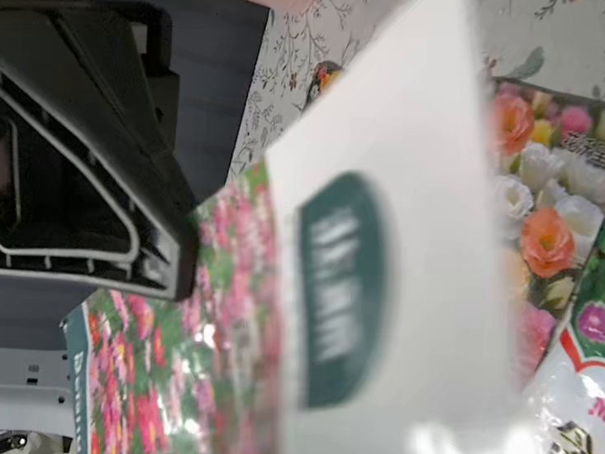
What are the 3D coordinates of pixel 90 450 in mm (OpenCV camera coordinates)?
(-63, 61, 162)

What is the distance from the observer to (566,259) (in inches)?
10.60

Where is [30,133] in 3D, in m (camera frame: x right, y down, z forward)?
(-0.066, -0.021, 0.131)

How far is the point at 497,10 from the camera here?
330mm

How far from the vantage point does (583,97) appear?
271 millimetres

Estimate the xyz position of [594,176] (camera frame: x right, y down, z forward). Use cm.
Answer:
(13.2, -2.2, 26.0)

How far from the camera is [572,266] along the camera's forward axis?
26.6 centimetres

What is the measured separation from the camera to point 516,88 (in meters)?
0.31

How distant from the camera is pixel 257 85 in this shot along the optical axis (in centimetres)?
67.1

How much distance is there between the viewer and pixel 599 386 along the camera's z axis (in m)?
0.25

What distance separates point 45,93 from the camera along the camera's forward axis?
11.2cm

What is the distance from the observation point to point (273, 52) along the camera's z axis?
2.106 ft
